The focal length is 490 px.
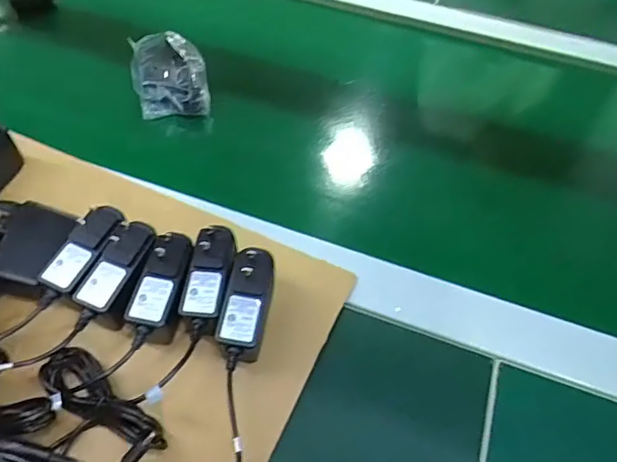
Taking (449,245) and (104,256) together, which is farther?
(449,245)

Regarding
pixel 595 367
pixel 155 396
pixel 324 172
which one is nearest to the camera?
pixel 155 396

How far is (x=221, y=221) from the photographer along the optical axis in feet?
1.39

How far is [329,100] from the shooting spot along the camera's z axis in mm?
1593

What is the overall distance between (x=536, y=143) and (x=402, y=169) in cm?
51.7

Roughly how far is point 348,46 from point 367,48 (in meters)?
0.07

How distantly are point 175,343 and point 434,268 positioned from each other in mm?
1572

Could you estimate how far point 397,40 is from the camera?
1.28 metres

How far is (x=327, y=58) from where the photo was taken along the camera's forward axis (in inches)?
58.45

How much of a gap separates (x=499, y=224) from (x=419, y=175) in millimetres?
330

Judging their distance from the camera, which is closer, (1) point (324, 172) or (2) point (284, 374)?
(2) point (284, 374)

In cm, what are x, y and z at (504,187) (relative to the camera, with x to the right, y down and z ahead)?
(55.5, -12.3, 138.8)

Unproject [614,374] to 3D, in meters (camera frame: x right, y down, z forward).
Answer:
(0.219, 0.103, 0.351)

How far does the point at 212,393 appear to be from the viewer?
1.061 ft

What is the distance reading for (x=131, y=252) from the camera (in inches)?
13.43

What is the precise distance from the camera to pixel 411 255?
6.311 feet

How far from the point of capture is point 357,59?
142.0 cm

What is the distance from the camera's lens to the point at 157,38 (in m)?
0.54

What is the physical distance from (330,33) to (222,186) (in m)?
0.89

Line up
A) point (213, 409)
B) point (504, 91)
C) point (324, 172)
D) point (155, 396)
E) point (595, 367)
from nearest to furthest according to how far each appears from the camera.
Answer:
point (155, 396) < point (213, 409) < point (595, 367) < point (504, 91) < point (324, 172)

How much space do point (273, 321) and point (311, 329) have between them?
30 mm

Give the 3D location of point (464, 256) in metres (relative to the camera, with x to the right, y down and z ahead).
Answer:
(0.521, 0.084, 1.638)

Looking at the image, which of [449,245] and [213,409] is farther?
[449,245]
